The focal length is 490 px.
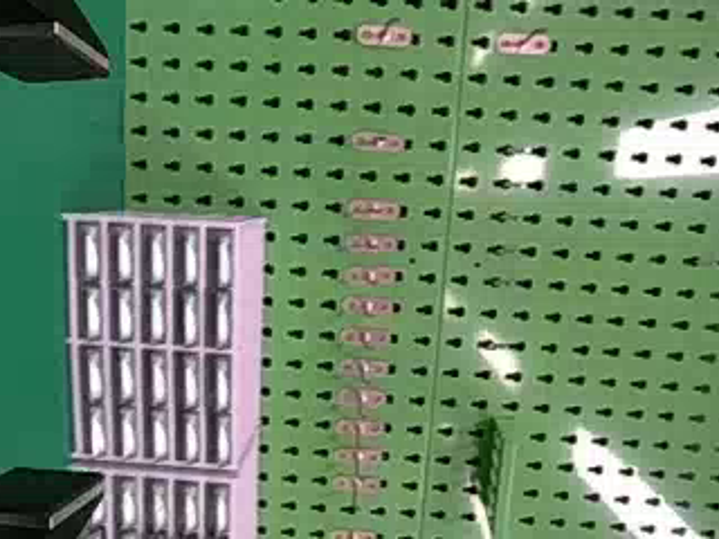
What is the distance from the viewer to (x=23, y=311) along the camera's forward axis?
53.5 centimetres

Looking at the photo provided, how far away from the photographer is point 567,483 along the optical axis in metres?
0.80

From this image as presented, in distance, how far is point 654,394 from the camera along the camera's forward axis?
77.2 cm

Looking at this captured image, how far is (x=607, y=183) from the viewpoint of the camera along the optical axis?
72.6 cm

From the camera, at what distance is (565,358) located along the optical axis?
0.77 m

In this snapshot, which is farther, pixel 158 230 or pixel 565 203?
pixel 565 203

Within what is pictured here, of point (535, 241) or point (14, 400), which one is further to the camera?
point (535, 241)

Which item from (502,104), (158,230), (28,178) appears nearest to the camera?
(28,178)

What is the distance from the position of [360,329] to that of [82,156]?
0.46 m

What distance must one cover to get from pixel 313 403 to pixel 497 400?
295 millimetres

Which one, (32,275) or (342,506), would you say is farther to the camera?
(342,506)

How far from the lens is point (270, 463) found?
0.80 m

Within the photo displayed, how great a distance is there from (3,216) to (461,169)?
1.905 ft

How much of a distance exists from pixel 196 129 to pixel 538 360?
0.64 m

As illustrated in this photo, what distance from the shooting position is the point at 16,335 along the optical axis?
529mm

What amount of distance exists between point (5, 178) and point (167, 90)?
11.47 inches

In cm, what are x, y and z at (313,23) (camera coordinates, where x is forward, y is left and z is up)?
(70.0, 6.7, 35.6)

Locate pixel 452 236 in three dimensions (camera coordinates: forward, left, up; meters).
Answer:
(0.741, -0.141, 0.050)

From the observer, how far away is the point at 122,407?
623 millimetres

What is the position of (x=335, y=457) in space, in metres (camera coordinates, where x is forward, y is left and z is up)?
(0.793, 0.039, -0.308)

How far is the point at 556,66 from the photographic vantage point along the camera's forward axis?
2.311 feet

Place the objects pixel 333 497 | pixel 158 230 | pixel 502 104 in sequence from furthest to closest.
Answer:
pixel 333 497
pixel 502 104
pixel 158 230

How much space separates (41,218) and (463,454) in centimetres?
69.2
